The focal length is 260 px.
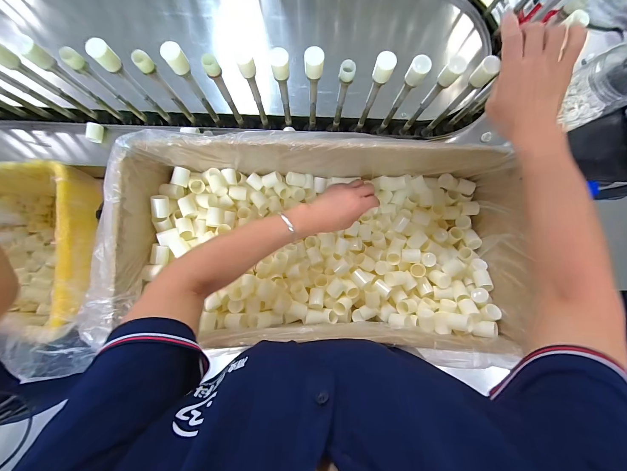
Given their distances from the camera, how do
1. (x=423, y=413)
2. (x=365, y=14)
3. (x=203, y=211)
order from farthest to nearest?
(x=365, y=14)
(x=203, y=211)
(x=423, y=413)

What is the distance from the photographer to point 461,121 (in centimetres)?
58.7

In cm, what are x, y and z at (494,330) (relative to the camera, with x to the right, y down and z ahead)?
(30.2, 15.8, 44.0)

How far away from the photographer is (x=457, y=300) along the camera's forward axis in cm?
48.1

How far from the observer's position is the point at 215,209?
49.2 cm

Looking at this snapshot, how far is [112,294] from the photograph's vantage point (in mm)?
377

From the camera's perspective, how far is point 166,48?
369 millimetres

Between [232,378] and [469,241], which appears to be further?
[469,241]

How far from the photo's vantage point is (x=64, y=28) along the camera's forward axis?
2.127 ft

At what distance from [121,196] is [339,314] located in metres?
0.401

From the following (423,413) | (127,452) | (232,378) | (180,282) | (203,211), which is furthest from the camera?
(203,211)

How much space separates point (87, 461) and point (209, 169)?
1.455ft

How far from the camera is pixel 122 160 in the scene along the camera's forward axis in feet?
1.256

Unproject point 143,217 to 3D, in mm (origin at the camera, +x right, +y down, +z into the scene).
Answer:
(-277, -30, 433)

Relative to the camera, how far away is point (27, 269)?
65.3cm

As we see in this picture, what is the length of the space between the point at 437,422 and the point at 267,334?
259 millimetres

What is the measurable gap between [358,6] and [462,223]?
59.7 centimetres

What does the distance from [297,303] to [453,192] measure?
1.266 feet

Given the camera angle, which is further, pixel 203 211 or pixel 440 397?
pixel 203 211

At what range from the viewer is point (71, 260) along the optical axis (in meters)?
0.559

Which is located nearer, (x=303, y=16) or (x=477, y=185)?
(x=477, y=185)

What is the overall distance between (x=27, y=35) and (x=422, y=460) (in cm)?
122.3

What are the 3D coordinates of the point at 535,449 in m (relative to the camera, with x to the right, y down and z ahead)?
(0.149, 0.143, 0.177)
